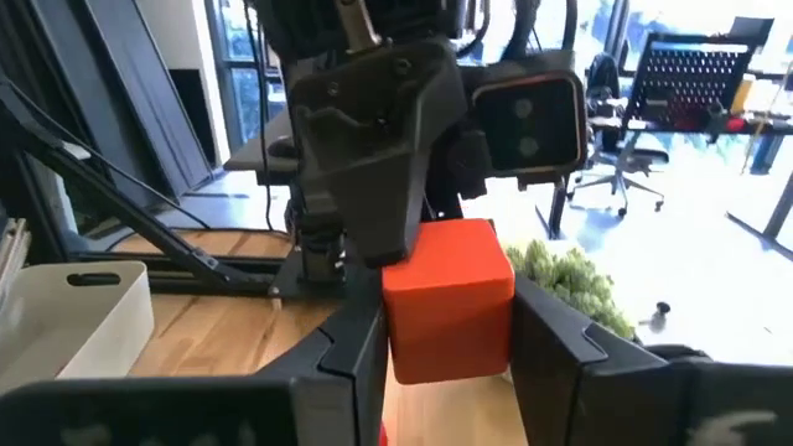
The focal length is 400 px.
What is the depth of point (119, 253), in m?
0.59
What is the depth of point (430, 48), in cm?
13.8
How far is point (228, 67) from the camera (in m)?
3.19
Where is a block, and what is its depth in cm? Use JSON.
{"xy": [447, 311], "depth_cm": 9.1}
